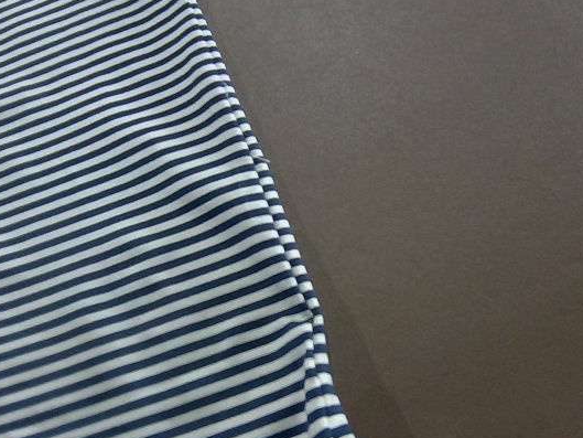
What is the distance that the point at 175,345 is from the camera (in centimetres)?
17.8

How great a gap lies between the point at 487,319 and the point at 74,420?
145mm

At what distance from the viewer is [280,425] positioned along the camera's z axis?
163 mm

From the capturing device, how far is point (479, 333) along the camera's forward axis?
16.6cm

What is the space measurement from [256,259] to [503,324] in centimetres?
8.5

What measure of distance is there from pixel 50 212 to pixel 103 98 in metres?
0.053

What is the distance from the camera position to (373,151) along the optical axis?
19.3cm

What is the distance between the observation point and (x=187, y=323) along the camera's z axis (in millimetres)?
180

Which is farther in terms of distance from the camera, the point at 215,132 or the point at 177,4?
the point at 177,4

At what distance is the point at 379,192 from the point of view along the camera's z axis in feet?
0.614

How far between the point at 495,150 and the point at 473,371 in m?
0.078

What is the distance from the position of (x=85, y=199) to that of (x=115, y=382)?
7.3 centimetres

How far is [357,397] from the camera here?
0.166 metres

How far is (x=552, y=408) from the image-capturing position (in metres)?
0.156

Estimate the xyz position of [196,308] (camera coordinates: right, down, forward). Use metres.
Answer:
(-0.034, 0.032, 0.181)

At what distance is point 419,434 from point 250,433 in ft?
0.175

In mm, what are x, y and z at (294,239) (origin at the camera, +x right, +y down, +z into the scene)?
(1, 8, 187)

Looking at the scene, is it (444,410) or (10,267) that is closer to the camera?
(444,410)

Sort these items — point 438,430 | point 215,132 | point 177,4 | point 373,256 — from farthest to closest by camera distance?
point 177,4, point 215,132, point 373,256, point 438,430

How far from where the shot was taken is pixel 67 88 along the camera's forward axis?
223 millimetres

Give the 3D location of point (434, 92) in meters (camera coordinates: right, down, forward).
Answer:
(0.055, -0.049, 0.196)

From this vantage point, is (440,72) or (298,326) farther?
(440,72)

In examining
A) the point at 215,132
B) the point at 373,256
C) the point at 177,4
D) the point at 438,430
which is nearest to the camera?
the point at 438,430
